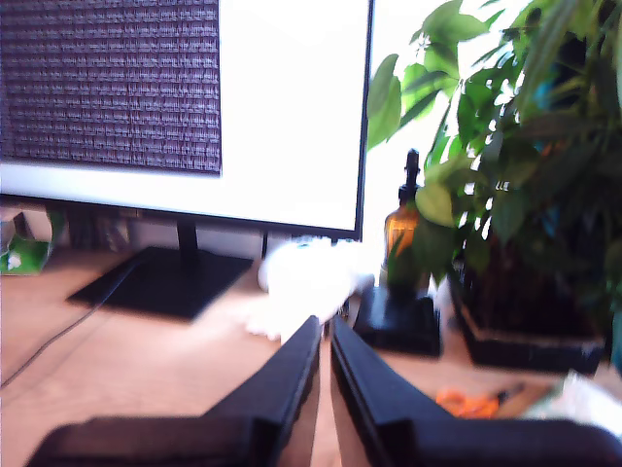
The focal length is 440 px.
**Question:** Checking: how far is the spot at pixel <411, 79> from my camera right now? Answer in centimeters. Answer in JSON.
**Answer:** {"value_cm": 46.1}

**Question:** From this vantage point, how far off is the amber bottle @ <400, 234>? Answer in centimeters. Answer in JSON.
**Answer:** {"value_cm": 52.9}

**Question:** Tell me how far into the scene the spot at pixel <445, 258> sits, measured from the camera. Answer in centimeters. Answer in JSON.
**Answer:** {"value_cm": 44.1}

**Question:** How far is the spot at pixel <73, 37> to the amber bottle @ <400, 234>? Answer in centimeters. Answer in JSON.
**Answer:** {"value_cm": 43.2}

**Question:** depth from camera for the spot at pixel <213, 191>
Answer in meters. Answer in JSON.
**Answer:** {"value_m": 0.492}

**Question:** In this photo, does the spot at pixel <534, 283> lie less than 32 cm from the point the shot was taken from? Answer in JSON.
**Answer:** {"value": false}

